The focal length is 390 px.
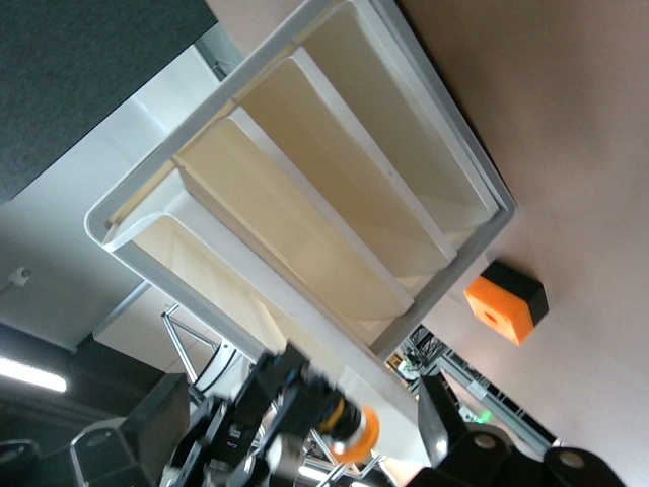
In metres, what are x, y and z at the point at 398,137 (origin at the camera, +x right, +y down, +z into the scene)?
(0.071, -0.111, 0.395)

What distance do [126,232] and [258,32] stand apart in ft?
1.53

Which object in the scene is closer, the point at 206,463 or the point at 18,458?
the point at 18,458

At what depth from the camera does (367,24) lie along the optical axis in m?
0.32

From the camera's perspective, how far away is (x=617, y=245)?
33.3 cm

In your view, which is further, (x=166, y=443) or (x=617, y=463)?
(x=617, y=463)

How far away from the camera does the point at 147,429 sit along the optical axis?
11.7cm

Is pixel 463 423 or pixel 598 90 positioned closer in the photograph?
pixel 463 423

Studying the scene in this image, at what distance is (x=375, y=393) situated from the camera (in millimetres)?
325

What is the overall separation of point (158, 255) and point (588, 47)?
32.4 centimetres

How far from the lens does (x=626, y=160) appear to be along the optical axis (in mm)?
265

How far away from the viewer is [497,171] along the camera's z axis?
15.40 inches

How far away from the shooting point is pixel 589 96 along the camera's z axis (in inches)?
9.84

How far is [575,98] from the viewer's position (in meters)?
0.26

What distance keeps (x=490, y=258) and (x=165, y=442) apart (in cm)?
51.1

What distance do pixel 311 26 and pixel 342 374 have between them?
0.927 ft

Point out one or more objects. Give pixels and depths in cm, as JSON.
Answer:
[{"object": "held button", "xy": [356, 431], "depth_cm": 33.7}]

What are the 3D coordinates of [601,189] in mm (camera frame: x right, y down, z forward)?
(211, -45, 300)
